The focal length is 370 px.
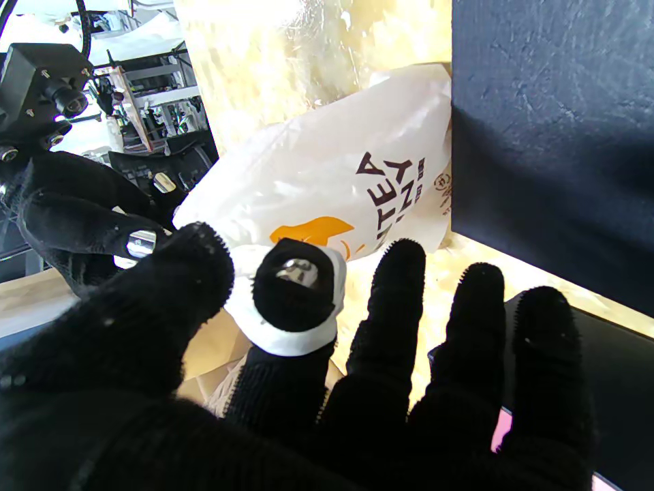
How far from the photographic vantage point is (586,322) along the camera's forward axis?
173 mm

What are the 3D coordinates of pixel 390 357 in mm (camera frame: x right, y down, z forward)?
(20, 34, 113)

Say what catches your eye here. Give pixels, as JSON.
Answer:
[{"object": "white strip", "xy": [289, 343]}]

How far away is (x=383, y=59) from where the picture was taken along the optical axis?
0.245 meters

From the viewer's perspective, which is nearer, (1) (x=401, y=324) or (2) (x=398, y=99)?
(1) (x=401, y=324)

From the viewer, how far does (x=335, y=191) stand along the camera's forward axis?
16.2 cm

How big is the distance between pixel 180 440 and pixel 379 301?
0.270 feet

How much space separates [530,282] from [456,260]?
5.6cm

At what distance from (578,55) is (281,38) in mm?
303

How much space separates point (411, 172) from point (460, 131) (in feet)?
0.103

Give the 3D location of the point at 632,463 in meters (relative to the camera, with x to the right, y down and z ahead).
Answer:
(0.097, 0.069, 0.113)

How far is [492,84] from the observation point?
6.05 inches

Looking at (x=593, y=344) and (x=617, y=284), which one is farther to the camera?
(x=593, y=344)

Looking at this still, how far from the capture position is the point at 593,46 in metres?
0.116

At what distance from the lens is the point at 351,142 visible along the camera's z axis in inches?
6.45

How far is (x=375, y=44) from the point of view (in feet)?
0.816

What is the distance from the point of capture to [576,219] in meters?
0.142

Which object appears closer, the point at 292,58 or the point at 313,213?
the point at 313,213
